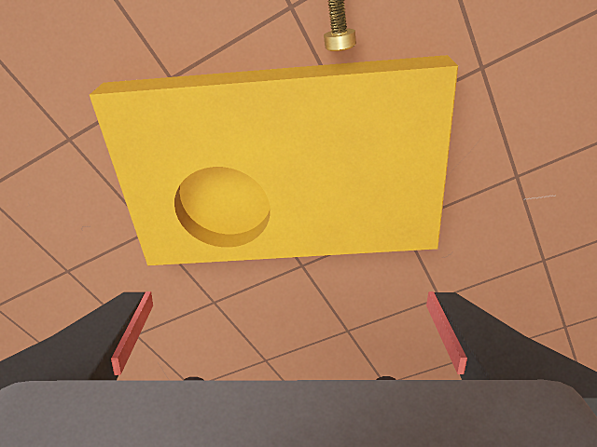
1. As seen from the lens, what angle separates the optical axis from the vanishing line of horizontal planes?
56 degrees
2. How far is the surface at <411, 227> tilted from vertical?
90 degrees
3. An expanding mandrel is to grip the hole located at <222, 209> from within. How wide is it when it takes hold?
41 millimeters
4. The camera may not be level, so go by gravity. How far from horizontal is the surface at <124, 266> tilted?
0 degrees
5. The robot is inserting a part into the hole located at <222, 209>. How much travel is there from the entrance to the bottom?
10 millimeters
